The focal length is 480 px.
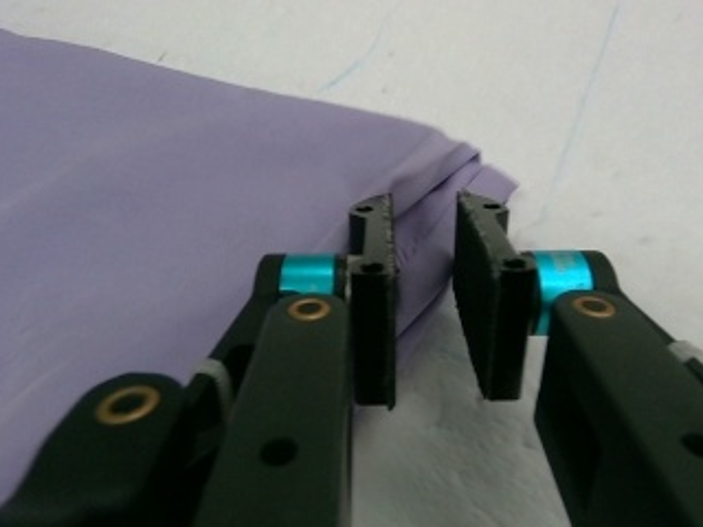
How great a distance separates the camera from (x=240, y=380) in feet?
0.230

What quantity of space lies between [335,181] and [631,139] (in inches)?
3.24

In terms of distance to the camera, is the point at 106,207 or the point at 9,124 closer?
the point at 106,207

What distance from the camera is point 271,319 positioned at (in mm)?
70

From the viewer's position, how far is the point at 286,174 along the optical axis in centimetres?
12.1

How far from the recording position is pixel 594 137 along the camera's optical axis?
128 mm

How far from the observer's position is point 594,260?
0.079 m

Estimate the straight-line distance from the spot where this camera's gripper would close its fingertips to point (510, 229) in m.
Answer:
0.030

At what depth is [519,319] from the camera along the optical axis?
77 mm

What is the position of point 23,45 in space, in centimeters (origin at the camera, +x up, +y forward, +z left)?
(7.9, 18.1, 11.9)

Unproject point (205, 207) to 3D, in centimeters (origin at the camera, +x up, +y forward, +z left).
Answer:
(1.4, 12.3, 3.6)

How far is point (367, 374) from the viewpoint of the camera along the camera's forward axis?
8.4cm

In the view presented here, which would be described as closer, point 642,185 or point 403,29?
point 642,185

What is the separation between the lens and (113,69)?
0.167m

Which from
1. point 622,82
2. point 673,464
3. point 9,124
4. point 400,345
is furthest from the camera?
point 9,124

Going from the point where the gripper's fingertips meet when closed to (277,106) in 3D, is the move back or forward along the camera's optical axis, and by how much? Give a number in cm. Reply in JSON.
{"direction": "forward", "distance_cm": 2.3}

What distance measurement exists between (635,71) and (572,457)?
123 millimetres

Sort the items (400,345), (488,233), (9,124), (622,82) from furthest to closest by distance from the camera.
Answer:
1. (9,124)
2. (622,82)
3. (400,345)
4. (488,233)

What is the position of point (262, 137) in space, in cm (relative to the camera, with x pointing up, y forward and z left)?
(3.4, 12.9, 2.3)

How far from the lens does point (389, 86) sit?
15.2cm

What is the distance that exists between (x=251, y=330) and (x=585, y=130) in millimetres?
109

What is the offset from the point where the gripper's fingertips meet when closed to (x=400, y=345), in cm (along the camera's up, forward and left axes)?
(-1.2, -0.5, 0.6)

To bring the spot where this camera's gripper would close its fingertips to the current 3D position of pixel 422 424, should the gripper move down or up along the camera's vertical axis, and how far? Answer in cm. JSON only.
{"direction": "down", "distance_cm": 2.9}

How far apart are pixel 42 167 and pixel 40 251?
3.0 cm

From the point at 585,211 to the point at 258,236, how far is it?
82mm

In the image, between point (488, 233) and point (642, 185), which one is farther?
point (642, 185)

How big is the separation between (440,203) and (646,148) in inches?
2.45
